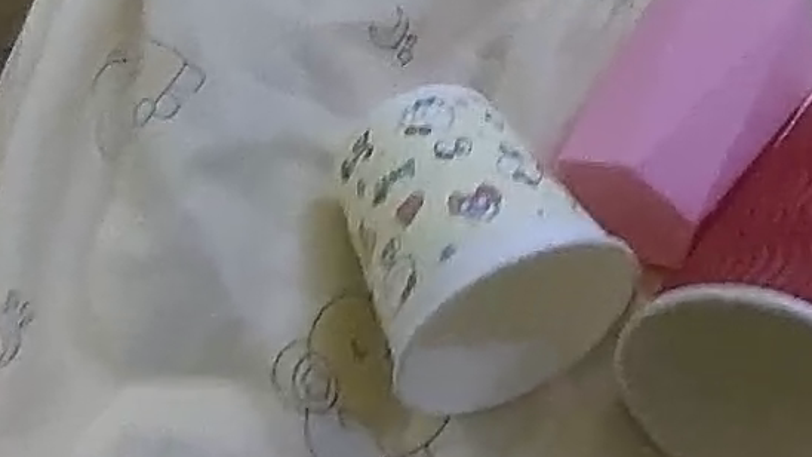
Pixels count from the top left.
Which way the white cup at column 497, row 285 moves to reach the large red ribbed cup at column 775, row 365, left or right in the image: right.
For the white cup at column 497, row 285 versus the large red ribbed cup at column 775, row 365 in the camera frame, the vertical direction is up.
